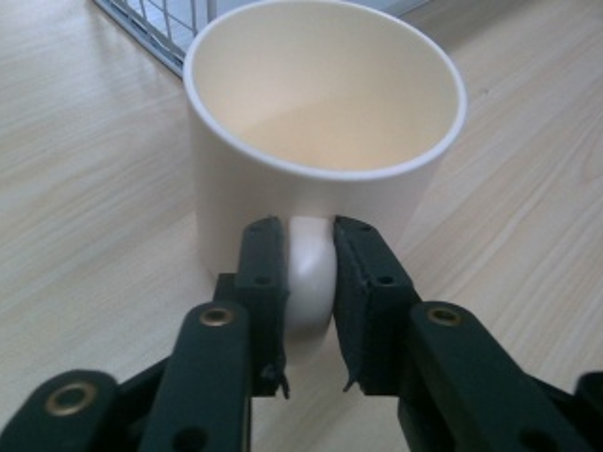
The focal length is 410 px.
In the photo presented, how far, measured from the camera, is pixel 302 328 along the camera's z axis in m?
0.09

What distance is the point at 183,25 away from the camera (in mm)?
250

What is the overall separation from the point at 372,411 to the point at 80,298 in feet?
0.40

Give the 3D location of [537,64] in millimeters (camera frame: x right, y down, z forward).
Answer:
(168, -115, 304)

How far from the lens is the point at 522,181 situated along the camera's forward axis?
23.5 cm

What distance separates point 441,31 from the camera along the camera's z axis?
0.31m

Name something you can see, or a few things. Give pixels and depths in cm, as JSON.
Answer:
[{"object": "mug", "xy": [325, 121], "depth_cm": 18.5}]

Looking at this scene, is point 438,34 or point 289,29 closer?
point 289,29

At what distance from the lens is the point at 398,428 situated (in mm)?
152

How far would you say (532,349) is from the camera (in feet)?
0.59

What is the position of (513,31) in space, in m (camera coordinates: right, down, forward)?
(0.163, -0.151, 0.328)

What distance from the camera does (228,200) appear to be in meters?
0.11

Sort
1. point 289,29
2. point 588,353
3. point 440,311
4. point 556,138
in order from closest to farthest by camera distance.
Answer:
1. point 440,311
2. point 289,29
3. point 588,353
4. point 556,138

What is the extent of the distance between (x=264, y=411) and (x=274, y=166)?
0.324ft

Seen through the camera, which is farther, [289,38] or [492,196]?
[492,196]

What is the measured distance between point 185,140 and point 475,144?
0.17 m

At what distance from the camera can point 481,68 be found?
0.29 m
